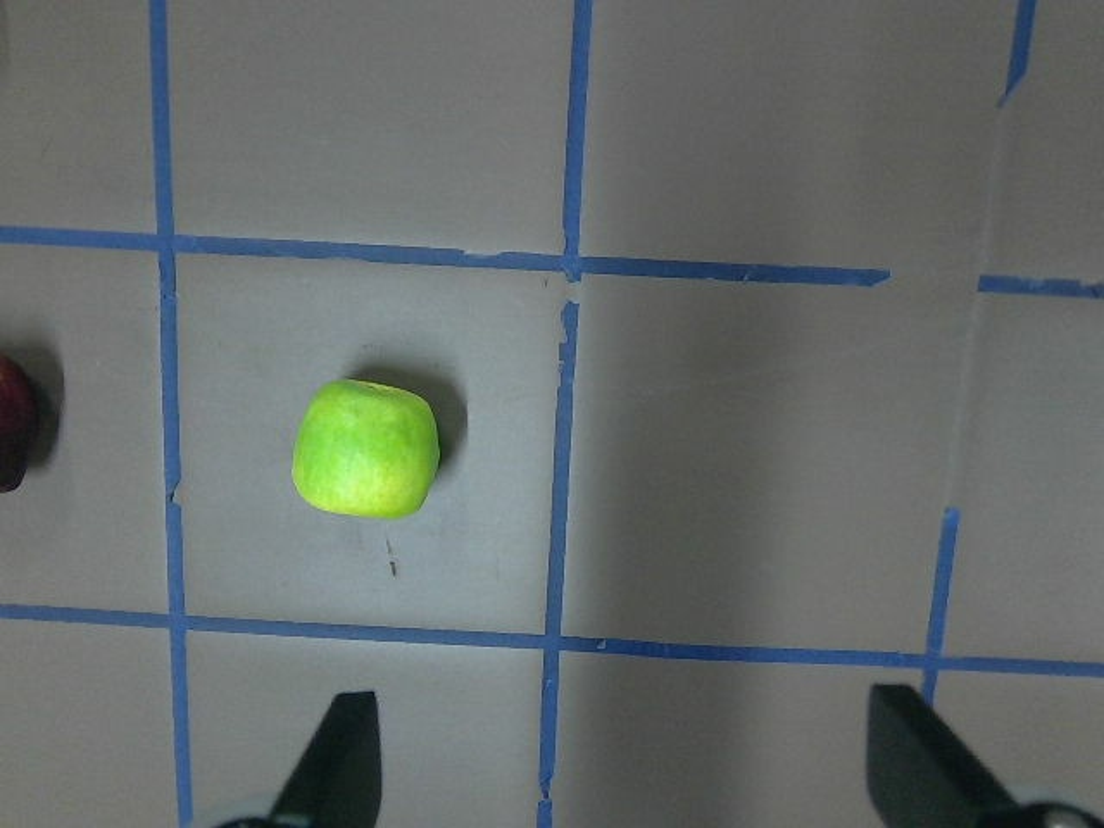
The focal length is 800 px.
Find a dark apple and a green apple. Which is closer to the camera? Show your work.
Dark apple: at (18, 395), depth: about 46.3 cm
Green apple: at (366, 457), depth: about 42.0 cm
Comparison: 42.0 < 46.3
Closer to the camera: green apple
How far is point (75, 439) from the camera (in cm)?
49.7
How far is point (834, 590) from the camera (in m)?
0.50
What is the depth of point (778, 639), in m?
0.51
